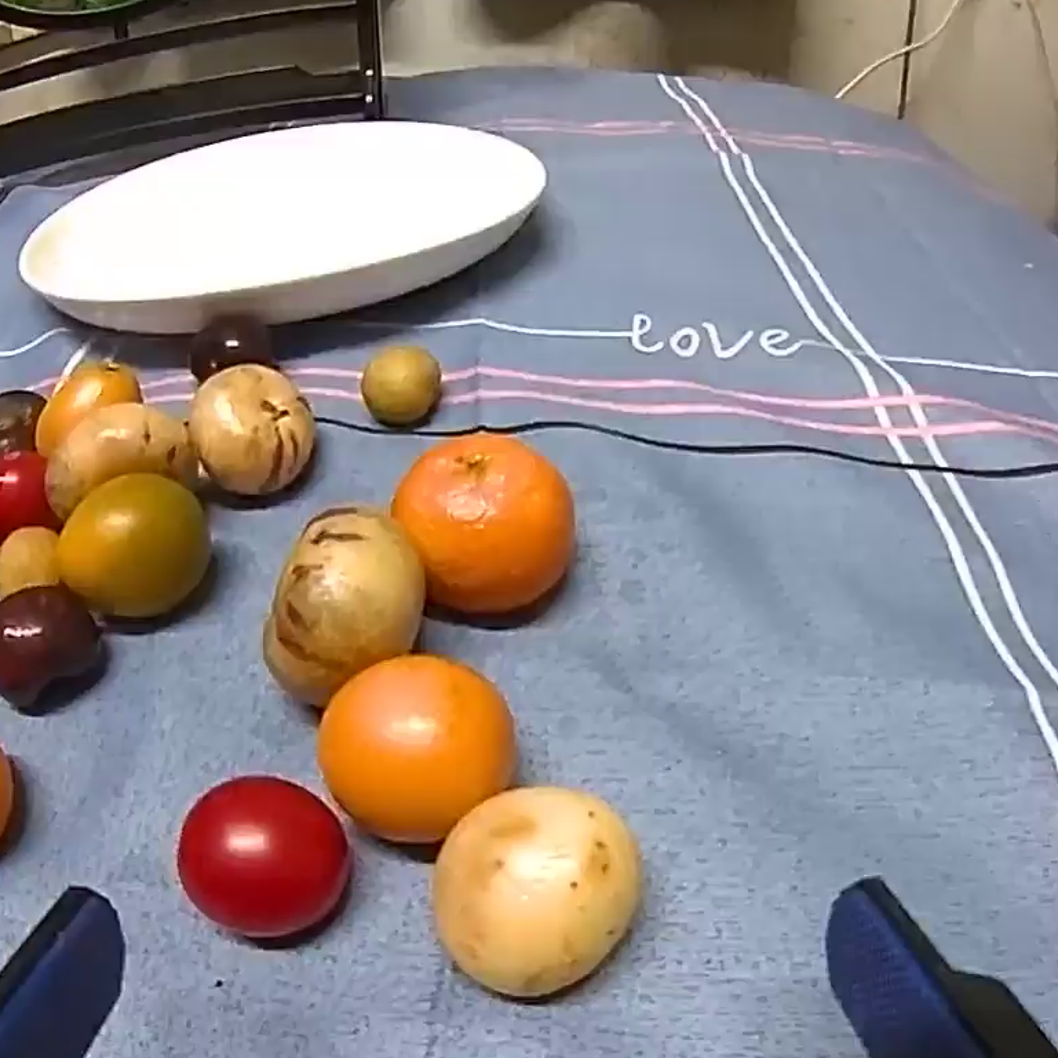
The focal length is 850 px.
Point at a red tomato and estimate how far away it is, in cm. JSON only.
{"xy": [263, 854], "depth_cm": 14.9}
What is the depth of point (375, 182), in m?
0.418
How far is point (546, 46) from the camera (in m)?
0.955
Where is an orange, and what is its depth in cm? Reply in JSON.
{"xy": [416, 741], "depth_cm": 15.7}
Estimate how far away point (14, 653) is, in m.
0.190
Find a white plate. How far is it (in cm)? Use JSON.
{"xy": [317, 219], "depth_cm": 39.6}
